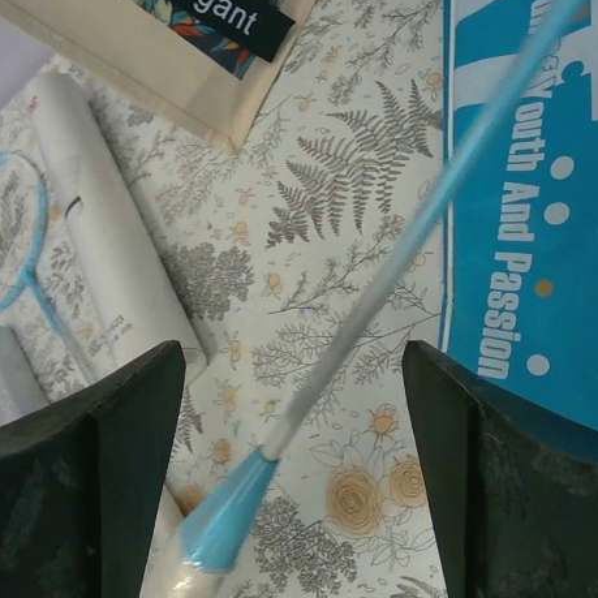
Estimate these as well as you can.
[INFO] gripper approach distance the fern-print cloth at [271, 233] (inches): 8.2
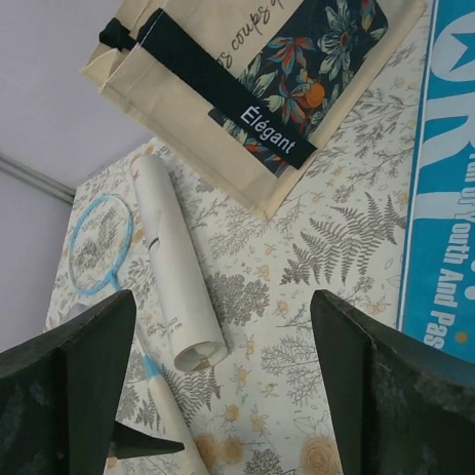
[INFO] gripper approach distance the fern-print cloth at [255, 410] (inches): 2.7
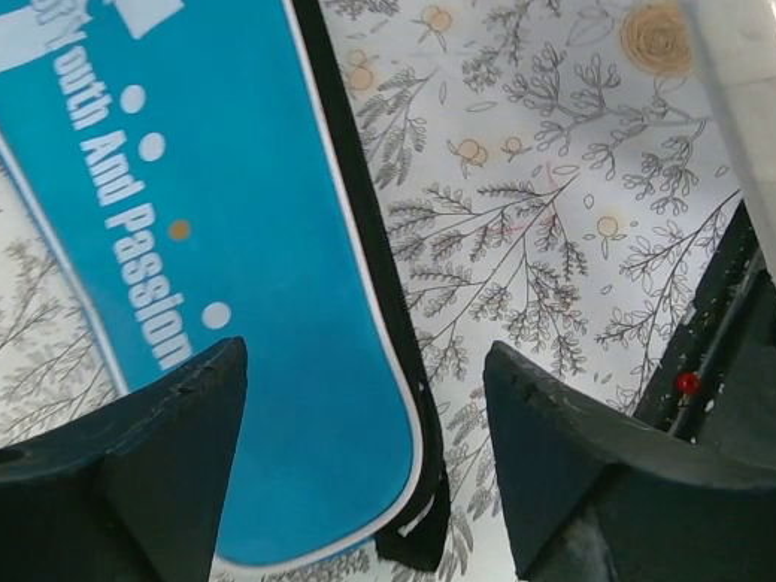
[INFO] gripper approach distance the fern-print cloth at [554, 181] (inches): 4.7
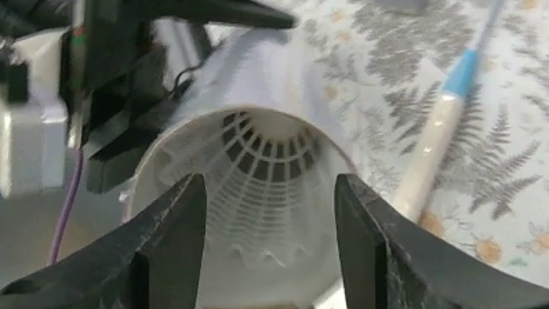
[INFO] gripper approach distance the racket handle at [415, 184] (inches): 6.5
